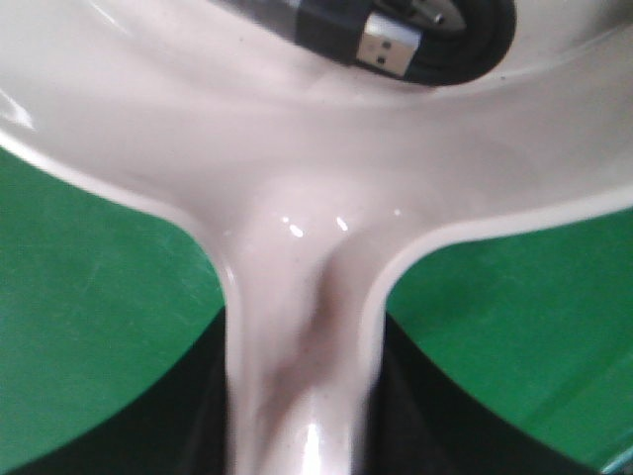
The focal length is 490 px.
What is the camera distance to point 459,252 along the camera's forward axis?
0.569 ft

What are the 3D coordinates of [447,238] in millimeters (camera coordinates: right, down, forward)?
(40, 7, 136)

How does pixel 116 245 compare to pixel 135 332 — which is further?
pixel 135 332

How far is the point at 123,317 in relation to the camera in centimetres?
22.1

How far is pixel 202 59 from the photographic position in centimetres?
13.9

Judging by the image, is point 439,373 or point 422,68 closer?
point 439,373

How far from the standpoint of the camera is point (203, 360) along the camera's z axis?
0.089 meters

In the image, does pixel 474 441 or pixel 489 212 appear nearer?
pixel 474 441

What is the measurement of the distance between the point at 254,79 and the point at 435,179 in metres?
0.058

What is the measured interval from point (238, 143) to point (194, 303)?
0.093 meters

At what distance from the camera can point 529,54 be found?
128 mm

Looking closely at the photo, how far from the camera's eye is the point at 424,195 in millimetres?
129

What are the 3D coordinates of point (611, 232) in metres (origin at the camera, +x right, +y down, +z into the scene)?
(0.099, 0.006, 0.158)

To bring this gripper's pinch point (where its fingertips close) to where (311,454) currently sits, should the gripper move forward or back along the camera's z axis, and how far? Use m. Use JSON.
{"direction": "back", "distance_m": 0.032}

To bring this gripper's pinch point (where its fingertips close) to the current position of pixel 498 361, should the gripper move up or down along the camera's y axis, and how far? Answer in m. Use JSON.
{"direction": "down", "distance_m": 0.027}

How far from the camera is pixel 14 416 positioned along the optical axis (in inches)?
10.87

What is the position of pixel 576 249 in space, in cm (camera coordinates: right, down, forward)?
(9.1, 1.2, 16.3)

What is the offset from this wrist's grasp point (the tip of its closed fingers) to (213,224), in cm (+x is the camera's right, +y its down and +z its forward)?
(-2.3, -2.8, 0.2)

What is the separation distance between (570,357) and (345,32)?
150 millimetres

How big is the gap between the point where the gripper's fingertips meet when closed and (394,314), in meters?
0.079

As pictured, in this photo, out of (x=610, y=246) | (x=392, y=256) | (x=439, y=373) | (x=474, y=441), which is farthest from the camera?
(x=610, y=246)

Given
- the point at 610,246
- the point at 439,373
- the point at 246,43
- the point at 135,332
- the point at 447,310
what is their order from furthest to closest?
the point at 135,332, the point at 447,310, the point at 610,246, the point at 246,43, the point at 439,373

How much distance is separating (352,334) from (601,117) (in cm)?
8.3

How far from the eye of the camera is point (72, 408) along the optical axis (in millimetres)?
260

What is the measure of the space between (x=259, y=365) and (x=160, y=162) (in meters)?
0.070

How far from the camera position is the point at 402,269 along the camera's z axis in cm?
11.2

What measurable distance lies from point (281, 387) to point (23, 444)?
28.3 centimetres
